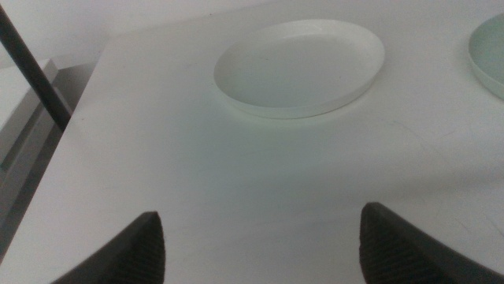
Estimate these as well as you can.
Would it be wrong to say the dark pole @ 32,71 is in the left half of the picture?
Answer:
No.
For a person standing where the camera is and facing the same way, which hand, left or right, is nearer to the mint bowl @ 491,54?
Answer:
Right.
If the mint bowl @ 491,54 were knocked straight sideways toward the closer of the photo's left and right edges, which edge would it head for, left or right?
Answer:
Right.
